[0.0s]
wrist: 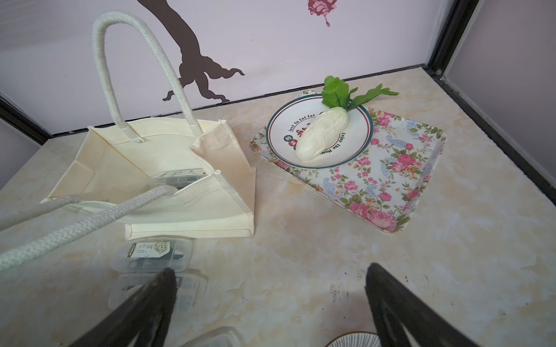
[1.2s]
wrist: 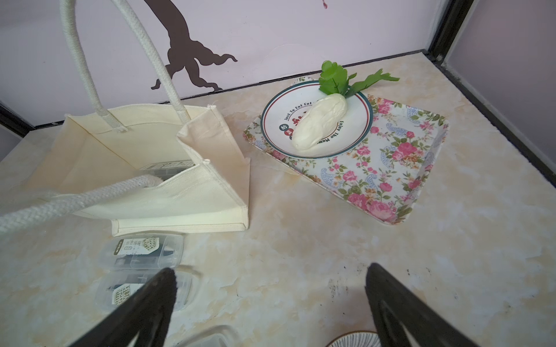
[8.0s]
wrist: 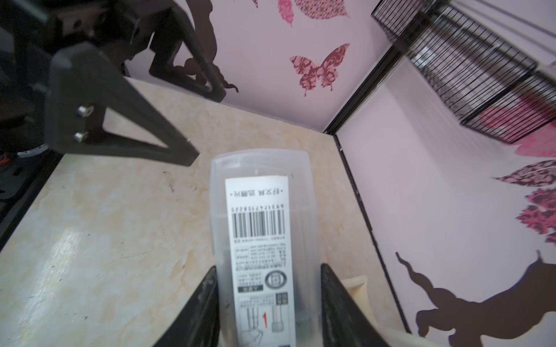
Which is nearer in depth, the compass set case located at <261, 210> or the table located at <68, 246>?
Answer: The compass set case
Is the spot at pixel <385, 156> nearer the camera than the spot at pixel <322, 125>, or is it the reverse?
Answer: The spot at pixel <385, 156>
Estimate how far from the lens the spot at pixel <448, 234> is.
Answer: 16.7 inches
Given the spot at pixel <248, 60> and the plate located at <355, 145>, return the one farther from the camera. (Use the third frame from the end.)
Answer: The spot at pixel <248, 60>
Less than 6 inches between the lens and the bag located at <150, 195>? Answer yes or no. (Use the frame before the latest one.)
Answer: No
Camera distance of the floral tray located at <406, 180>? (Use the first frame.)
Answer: 12.2 inches
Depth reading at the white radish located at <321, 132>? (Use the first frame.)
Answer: 13.2 inches
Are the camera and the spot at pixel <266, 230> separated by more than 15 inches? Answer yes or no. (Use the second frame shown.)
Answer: No
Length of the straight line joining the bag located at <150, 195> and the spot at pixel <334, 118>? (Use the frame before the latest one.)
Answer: 11.3 inches
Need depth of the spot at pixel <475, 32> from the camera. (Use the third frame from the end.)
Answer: 16.0 inches
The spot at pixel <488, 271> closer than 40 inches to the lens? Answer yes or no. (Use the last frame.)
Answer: Yes
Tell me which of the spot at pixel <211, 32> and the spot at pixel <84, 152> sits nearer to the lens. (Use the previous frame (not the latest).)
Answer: The spot at pixel <84, 152>
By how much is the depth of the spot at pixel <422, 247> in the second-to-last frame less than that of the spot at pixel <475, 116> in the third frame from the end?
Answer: 6.5 inches
